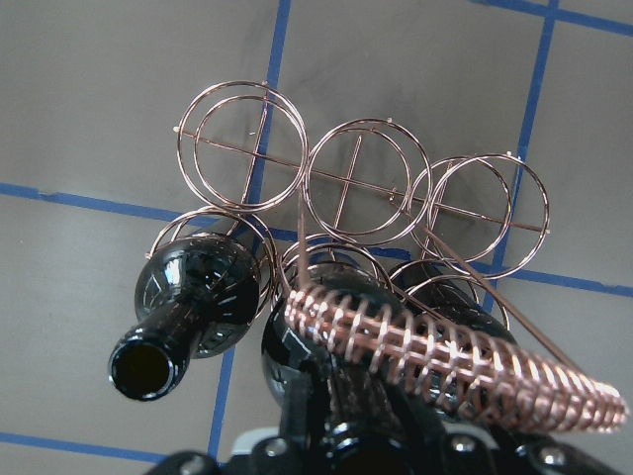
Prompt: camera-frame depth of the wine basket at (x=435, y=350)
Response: approx. 10.7 cm

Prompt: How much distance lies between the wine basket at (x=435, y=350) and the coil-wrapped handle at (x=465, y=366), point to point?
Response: approx. 0.8 cm

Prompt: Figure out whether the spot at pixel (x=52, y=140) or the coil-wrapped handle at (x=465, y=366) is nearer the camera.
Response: the coil-wrapped handle at (x=465, y=366)

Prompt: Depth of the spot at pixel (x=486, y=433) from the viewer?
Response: approx. 11.2 cm

